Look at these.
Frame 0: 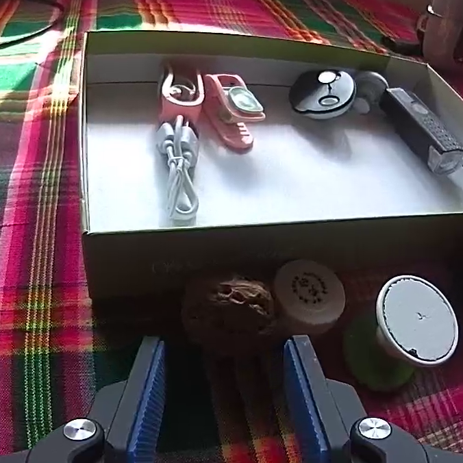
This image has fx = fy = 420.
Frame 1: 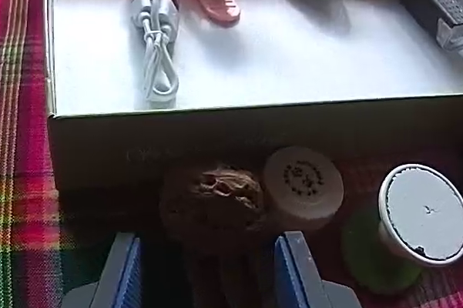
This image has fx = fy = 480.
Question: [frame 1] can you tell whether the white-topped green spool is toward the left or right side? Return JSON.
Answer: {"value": "right"}

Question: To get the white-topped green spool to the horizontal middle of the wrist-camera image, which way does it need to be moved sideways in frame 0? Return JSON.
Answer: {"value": "left"}

